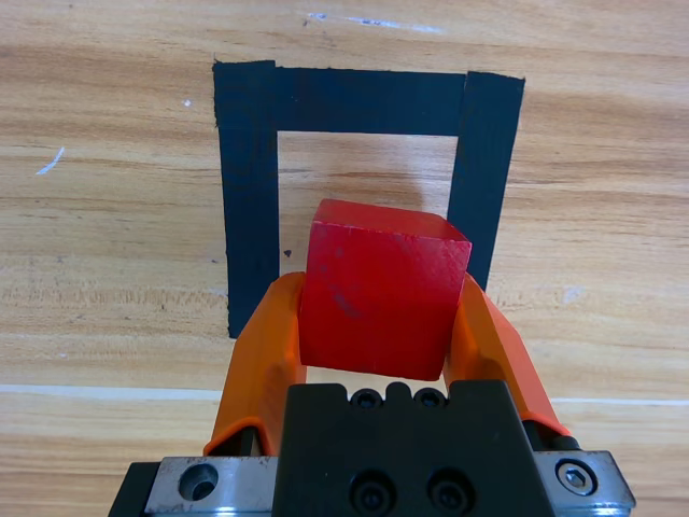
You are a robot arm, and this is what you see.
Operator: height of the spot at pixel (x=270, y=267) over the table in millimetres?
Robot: 0 mm
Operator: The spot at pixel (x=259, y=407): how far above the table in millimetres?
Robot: 81 mm
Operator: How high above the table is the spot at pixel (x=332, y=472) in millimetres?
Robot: 103 mm
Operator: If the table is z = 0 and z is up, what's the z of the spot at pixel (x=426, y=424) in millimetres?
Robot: 95 mm
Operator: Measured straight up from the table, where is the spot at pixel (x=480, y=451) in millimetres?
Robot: 100 mm
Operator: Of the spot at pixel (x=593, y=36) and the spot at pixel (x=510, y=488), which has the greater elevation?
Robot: the spot at pixel (x=510, y=488)
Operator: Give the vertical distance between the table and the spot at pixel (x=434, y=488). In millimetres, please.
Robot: 104 mm
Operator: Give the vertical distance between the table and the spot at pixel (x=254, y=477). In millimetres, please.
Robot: 97 mm
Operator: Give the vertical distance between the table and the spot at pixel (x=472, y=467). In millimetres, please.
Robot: 103 mm
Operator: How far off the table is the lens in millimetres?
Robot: 151 mm
